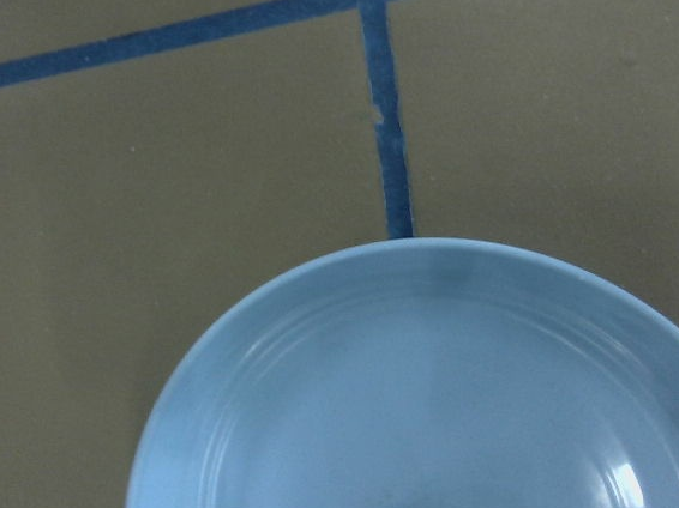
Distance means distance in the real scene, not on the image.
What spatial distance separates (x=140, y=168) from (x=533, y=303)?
0.15 metres

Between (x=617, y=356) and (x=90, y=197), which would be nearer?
(x=617, y=356)

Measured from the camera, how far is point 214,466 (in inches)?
7.63

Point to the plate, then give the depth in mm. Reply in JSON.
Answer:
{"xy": [422, 379], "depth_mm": 188}

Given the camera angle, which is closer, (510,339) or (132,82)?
(510,339)

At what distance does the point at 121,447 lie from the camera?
0.21 metres

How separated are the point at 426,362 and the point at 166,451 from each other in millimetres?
92

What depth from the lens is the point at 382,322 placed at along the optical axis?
0.619 ft

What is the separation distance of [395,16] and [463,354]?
4.69 inches

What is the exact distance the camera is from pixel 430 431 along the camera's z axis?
7.39 inches

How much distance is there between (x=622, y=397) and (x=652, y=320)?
0.107ft

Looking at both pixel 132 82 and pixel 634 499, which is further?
pixel 132 82

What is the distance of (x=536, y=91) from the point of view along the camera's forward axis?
0.18 metres

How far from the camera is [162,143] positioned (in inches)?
8.25

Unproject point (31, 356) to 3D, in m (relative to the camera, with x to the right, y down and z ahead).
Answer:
(-0.123, 0.041, 0.220)

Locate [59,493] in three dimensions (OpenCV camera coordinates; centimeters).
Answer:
(-11.0, 9.4, 21.7)

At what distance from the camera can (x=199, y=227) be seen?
0.21m

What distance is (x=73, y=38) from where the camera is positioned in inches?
8.53
